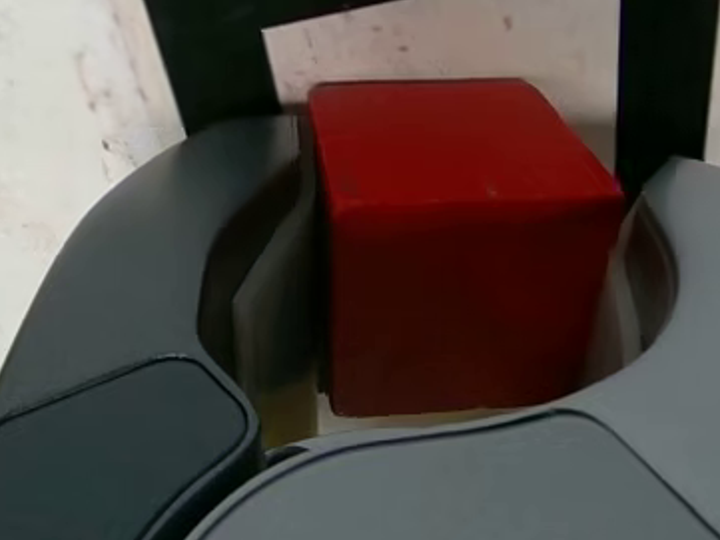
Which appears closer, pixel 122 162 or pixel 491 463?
pixel 491 463

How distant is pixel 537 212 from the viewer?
105mm

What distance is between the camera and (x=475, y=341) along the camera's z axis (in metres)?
0.12

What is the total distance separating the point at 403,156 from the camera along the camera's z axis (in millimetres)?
114

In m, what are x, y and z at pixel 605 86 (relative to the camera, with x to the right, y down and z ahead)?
(0.046, -0.035, 0.151)

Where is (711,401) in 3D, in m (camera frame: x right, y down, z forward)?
(0.029, 0.011, 0.068)

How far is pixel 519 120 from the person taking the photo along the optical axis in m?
0.13

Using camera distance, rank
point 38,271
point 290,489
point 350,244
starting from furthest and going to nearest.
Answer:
point 38,271 > point 350,244 > point 290,489

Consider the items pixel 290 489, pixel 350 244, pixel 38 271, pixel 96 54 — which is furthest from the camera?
pixel 38 271

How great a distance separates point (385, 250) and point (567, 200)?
0.081 ft

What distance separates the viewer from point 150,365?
7.4 cm

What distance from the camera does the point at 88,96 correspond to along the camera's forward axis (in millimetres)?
134

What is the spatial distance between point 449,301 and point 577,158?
0.03m

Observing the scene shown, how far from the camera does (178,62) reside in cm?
13.4

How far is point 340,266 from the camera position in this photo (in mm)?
105

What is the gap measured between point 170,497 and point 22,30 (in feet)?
0.31

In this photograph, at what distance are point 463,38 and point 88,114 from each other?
0.227 feet

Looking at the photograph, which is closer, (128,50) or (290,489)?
(290,489)

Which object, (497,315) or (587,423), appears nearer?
(587,423)

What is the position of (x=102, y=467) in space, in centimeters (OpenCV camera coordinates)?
(-2.2, 1.7, 6.6)

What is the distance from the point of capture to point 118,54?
131mm

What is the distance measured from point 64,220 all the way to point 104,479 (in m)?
0.10

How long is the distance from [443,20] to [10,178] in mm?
85
